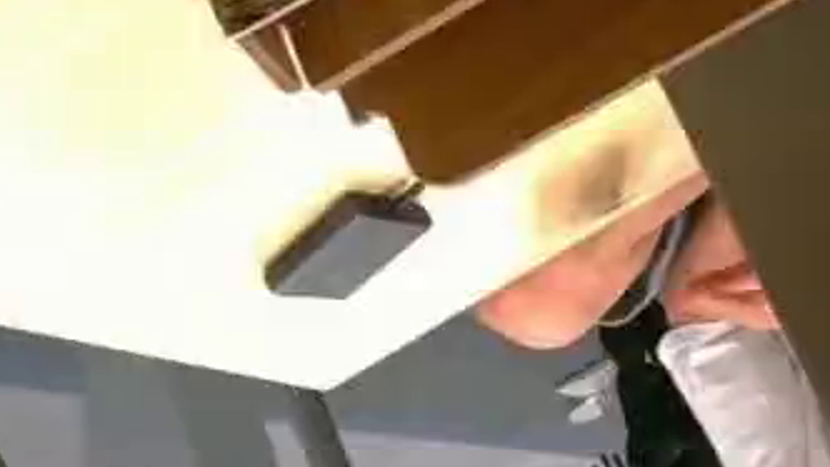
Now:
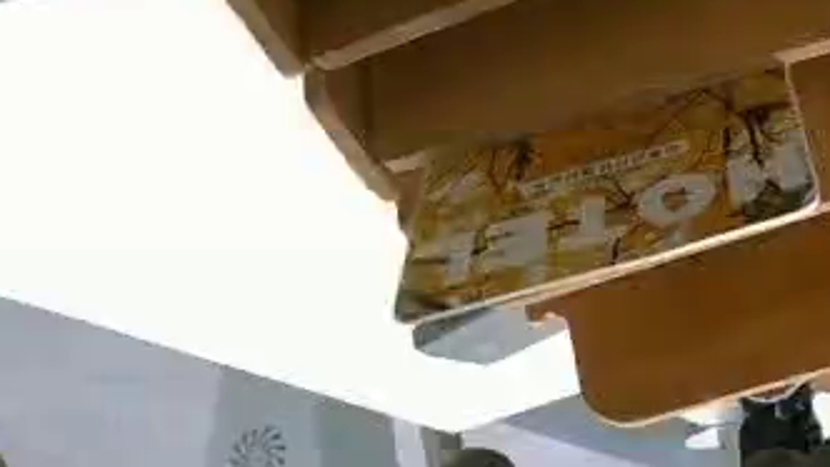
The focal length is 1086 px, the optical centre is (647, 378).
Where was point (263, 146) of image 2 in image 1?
[78, 84]
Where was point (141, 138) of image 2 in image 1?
out of view
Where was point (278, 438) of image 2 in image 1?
out of view
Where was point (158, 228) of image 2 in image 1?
out of view
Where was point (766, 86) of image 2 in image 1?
out of view
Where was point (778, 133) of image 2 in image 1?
out of view
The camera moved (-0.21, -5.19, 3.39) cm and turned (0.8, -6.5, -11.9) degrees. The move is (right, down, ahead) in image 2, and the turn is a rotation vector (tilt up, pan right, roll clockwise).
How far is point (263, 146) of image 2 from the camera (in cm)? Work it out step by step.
Same point in image 1: (78, 84)
Lens distortion: small
Without the rotation = (78, 84) rotated by (-0.8, 6.5, 11.9) degrees = (294, 21)
Disparity in y = 21 − 146 = -125 px
Pixels from centre = 21 − 378 = -357 px
Depth = (focal length × move down − pixels from centre × move ahead) ÷ disparity = (1086 × (-5.19) − (-357) × 3.39) ÷ (-125) = (-5636.34 − (-1210.23)) ÷ (-125) = -4426.11 ÷ (-125) = 35.4 cm
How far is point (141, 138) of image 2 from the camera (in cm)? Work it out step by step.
Same point in image 1: out of view, so can't triangulate
Estimated depth ≈ 32.8 cm
